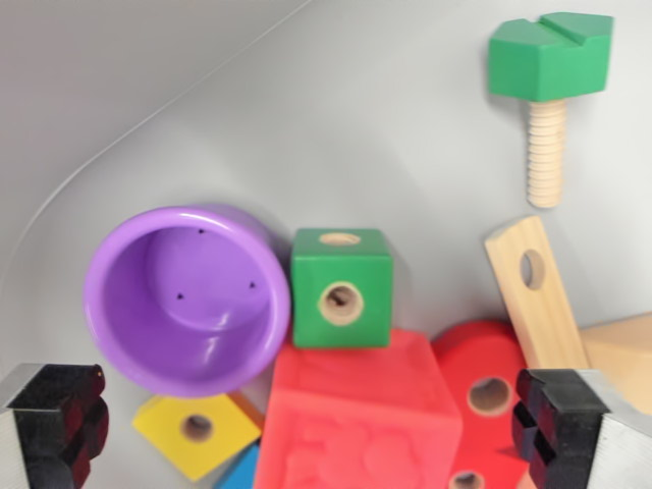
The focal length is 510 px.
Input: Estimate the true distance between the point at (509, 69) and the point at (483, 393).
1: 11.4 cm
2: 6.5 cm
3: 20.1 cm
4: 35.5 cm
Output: 1
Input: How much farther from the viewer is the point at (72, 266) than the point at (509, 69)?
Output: 2.9 cm
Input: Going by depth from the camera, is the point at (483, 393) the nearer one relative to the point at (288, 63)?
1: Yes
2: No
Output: 2
